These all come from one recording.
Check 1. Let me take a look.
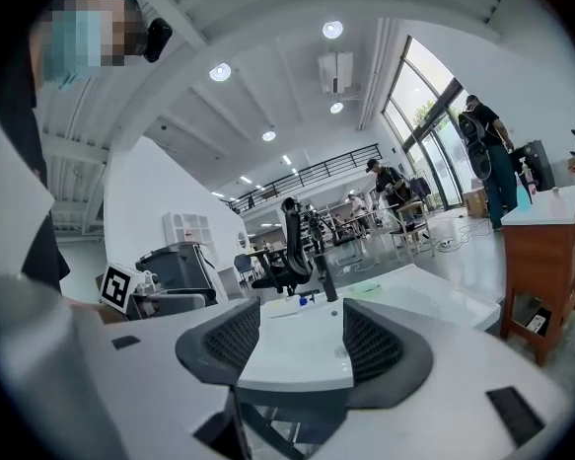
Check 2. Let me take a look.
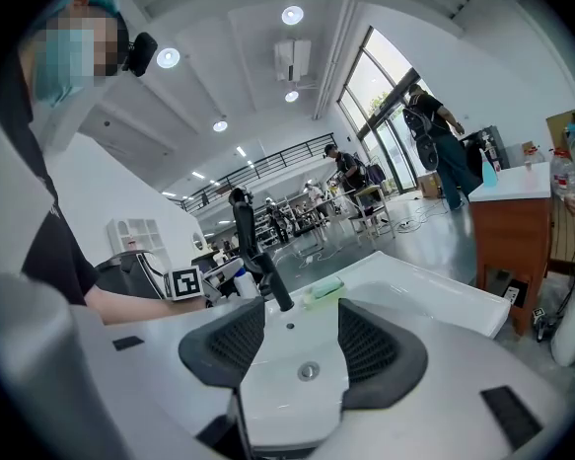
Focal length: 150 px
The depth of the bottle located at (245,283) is 0.40 meters.
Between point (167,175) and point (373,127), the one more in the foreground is point (373,127).
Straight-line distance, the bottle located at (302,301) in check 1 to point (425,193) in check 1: 5.52 meters.
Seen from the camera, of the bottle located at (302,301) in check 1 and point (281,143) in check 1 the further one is point (281,143) in check 1.
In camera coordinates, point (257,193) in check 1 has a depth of 7.04 meters.
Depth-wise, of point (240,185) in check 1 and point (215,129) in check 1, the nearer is point (215,129) in check 1.
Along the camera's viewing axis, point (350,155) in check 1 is 5.82 meters out.
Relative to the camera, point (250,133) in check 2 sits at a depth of 5.68 meters.
